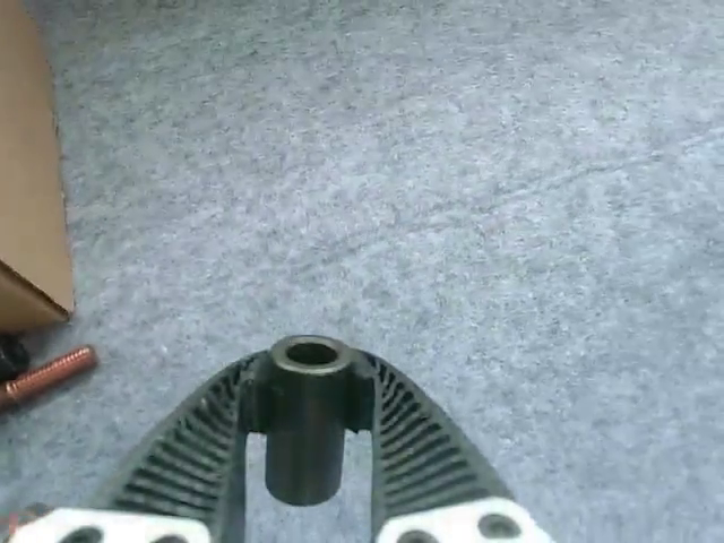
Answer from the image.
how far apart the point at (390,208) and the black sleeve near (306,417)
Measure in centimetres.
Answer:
Around 12.9 centimetres.
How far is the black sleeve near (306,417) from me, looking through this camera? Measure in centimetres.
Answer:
Around 11.0 centimetres.
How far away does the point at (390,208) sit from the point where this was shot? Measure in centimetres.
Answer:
Around 22.3 centimetres.
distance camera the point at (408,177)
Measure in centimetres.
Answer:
Around 23.0 centimetres.
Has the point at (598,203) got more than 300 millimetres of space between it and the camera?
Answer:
No.
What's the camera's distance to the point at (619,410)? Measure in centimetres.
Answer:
Around 17.5 centimetres.
